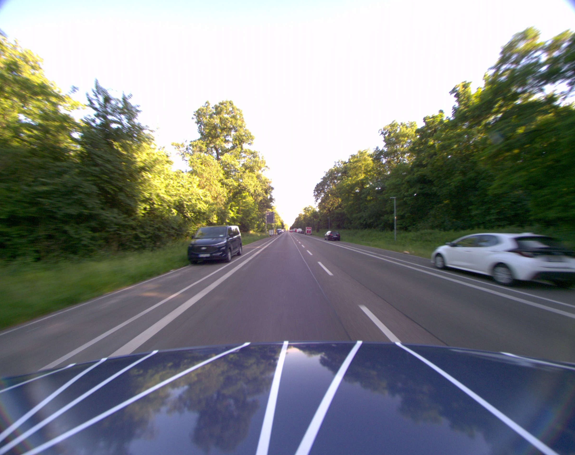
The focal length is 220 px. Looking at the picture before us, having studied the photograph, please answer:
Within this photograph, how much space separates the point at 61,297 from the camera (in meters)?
5.33

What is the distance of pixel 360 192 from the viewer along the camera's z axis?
138 ft

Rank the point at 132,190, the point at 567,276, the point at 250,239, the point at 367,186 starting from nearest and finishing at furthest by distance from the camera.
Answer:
the point at 567,276 → the point at 132,190 → the point at 250,239 → the point at 367,186

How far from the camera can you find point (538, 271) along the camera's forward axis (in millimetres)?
5464

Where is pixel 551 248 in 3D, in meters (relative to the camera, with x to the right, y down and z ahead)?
(7.15, 0.57, 5.91)

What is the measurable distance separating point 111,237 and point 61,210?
419 cm

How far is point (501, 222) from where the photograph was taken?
19.3 m

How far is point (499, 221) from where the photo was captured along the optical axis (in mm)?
19583

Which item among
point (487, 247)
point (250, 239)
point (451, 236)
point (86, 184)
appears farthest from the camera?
point (250, 239)

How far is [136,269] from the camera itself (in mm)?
8392

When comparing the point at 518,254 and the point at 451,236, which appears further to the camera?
the point at 451,236

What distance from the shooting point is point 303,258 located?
12.1 m

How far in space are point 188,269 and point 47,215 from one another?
7563 millimetres

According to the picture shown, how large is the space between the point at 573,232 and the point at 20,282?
2411 centimetres

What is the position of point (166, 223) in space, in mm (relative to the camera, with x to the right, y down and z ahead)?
(-9648, -284, 17261)

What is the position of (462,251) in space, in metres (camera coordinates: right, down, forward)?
(6.08, 0.82, 7.55)

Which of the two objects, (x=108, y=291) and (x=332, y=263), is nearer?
(x=108, y=291)

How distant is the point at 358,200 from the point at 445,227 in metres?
22.1

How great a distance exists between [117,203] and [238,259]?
7701mm

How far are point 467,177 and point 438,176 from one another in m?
3.07

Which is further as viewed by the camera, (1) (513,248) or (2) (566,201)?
(2) (566,201)

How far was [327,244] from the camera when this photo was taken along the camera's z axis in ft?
74.3

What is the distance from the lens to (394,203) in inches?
1166
